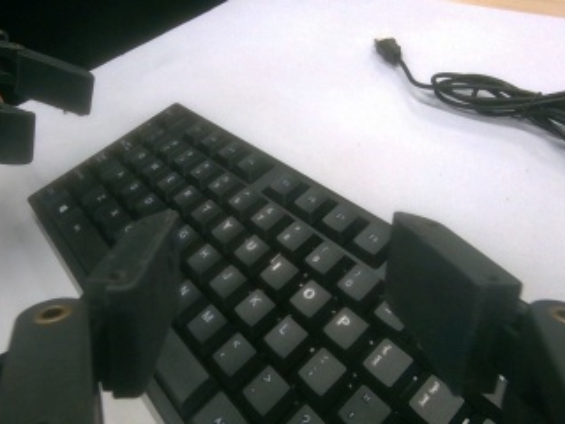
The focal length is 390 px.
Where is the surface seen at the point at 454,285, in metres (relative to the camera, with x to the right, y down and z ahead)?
(0.033, 0.014, 0.077)

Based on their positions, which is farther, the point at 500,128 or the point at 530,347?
the point at 500,128

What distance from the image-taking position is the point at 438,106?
0.28 metres

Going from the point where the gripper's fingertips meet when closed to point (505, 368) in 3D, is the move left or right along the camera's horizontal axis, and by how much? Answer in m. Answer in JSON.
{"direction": "right", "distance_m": 0.041}

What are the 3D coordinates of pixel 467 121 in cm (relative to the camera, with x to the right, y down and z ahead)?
(12.0, -5.9, 26.1)

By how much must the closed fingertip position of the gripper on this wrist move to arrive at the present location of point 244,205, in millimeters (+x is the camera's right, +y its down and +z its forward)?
(-19, -10, 88)

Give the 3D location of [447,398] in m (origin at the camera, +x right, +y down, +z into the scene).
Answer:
(0.054, 0.062, 0.131)

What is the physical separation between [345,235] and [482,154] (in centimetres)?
11.5

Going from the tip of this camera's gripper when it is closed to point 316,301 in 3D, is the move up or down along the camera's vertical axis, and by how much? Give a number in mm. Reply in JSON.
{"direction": "down", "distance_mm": 30}

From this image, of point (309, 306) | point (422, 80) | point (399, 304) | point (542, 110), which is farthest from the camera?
point (422, 80)

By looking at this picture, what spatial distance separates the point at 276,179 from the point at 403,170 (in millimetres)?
79

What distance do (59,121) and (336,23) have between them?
28.3 centimetres

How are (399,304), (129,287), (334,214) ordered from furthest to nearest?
(334,214)
(399,304)
(129,287)

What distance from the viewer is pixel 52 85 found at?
19.9 cm

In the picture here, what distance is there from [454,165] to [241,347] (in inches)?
6.51

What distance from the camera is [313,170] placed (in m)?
0.25

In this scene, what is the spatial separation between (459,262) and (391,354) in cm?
7.6

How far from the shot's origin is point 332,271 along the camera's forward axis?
0.17 meters

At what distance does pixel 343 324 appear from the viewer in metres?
0.15

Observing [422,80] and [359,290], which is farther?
[422,80]

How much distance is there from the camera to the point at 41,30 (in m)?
0.42

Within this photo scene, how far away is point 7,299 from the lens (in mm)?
206

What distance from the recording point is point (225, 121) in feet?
0.98

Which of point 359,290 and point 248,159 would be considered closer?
point 359,290

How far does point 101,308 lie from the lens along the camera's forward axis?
64 mm

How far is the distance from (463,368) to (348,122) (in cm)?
22.2

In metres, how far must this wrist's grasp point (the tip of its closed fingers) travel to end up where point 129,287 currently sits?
0.06
